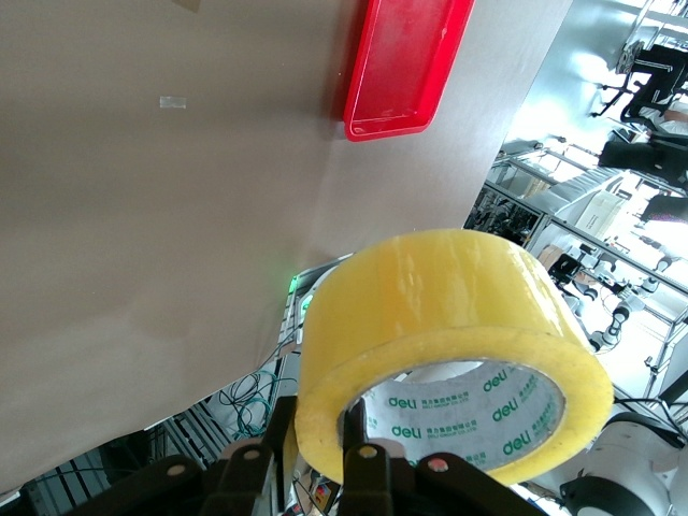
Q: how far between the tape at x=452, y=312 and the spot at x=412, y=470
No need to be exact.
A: Roughly 5 centimeters.
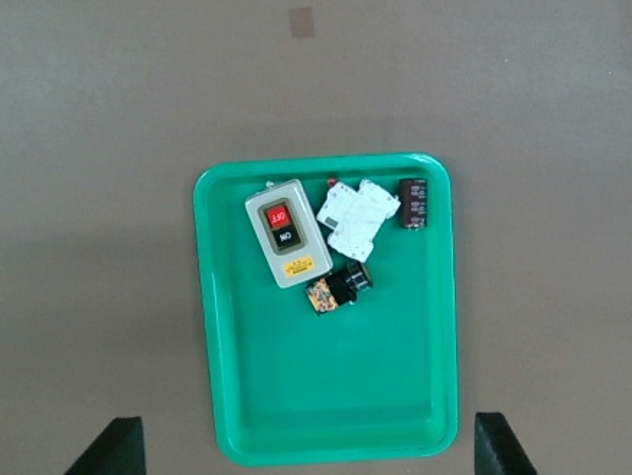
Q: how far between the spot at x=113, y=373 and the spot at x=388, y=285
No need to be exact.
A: Roughly 32 centimeters.
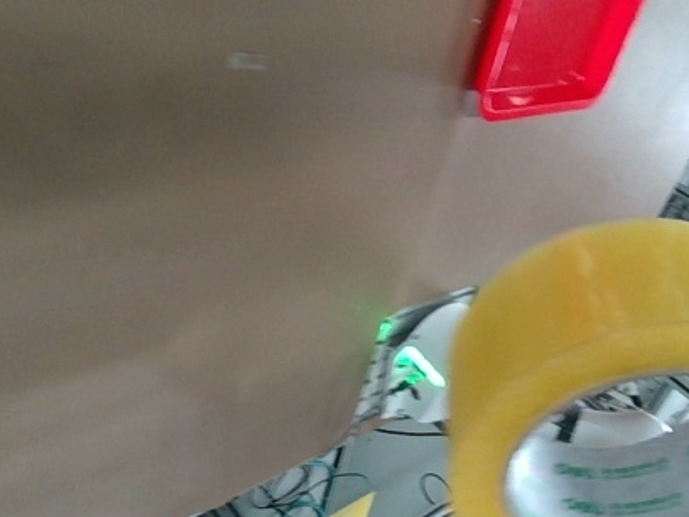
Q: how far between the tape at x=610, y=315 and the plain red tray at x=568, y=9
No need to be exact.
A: Roughly 66 centimeters.
